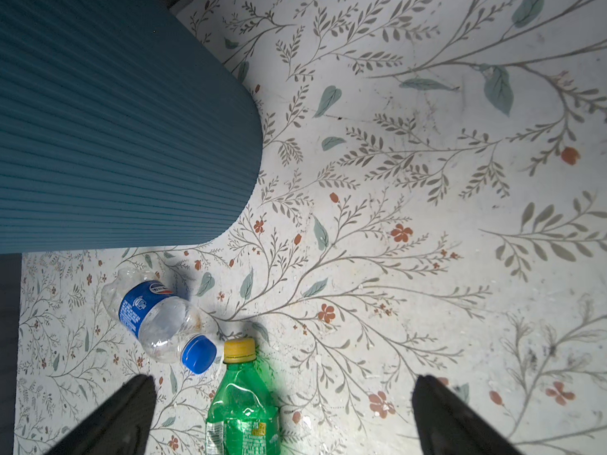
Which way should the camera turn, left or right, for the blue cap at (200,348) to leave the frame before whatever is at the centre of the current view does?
right

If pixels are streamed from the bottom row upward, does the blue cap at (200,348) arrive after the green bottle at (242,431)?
yes

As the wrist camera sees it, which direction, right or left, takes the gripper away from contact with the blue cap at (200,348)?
right

